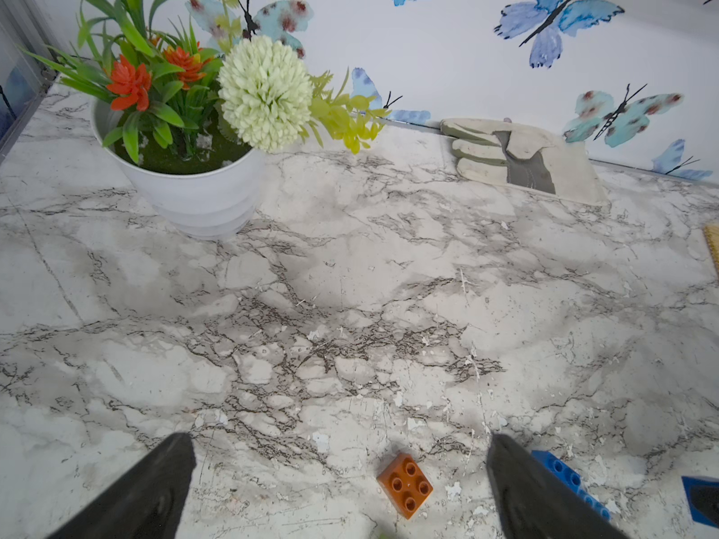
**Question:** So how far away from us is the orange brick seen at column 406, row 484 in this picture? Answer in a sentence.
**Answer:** The z-distance from the camera to the orange brick seen at column 406, row 484 is 24.6 centimeters.

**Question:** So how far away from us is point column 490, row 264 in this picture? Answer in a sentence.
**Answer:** The z-distance from the camera to point column 490, row 264 is 38.6 centimeters.

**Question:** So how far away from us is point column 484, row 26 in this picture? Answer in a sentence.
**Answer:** The z-distance from the camera to point column 484, row 26 is 39.3 centimeters.

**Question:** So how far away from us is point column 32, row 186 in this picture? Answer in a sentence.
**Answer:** The z-distance from the camera to point column 32, row 186 is 28.9 centimeters.

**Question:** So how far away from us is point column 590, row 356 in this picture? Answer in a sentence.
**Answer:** The z-distance from the camera to point column 590, row 356 is 36.4 centimeters.

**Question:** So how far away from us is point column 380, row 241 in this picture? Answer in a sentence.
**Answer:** The z-distance from the camera to point column 380, row 241 is 36.3 centimeters.

